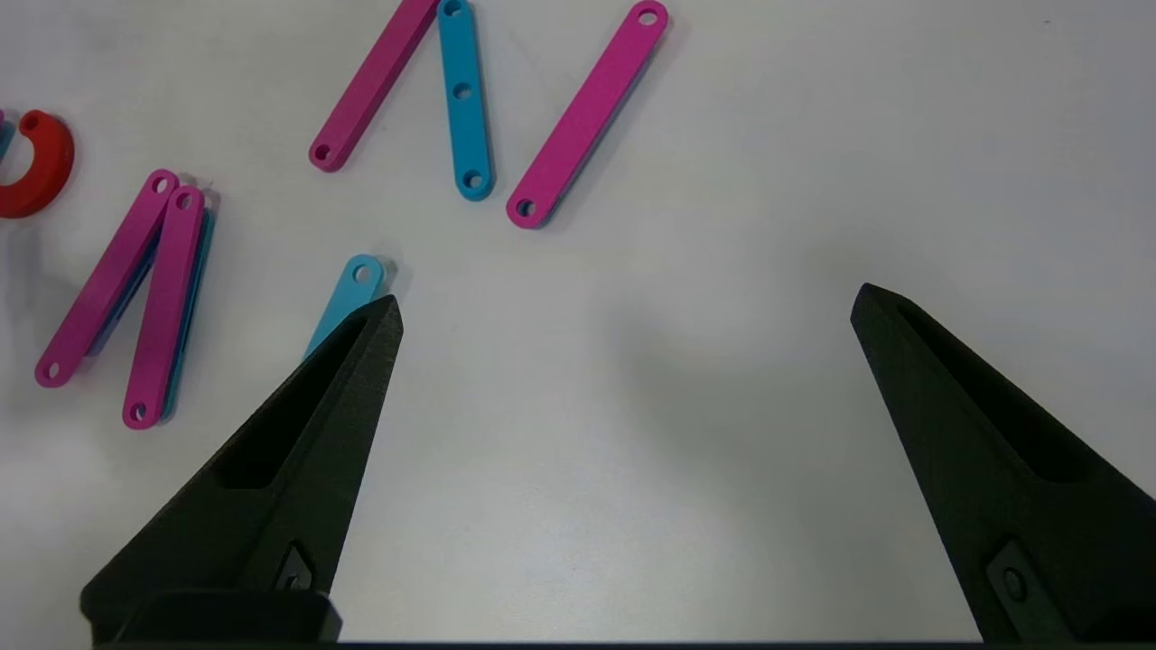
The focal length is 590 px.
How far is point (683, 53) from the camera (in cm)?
29.2
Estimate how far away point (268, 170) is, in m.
0.320
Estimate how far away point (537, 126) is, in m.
0.298
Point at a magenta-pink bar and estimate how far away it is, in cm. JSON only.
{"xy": [154, 359], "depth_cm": 29.5}
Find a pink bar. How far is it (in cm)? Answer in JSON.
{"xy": [122, 258], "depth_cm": 31.0}
